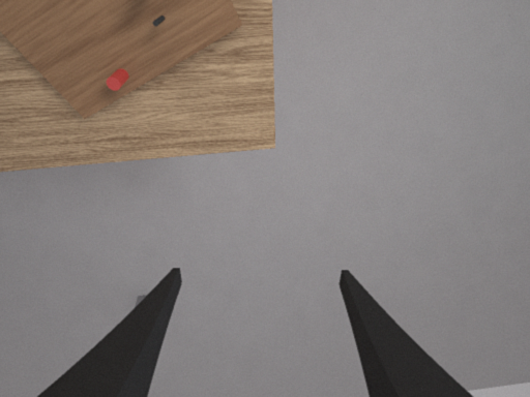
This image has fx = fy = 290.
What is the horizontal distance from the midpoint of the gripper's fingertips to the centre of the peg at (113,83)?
132 mm.
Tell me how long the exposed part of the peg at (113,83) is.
31 mm.
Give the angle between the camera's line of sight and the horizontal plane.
51°.
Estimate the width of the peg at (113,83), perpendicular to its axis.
13 mm.
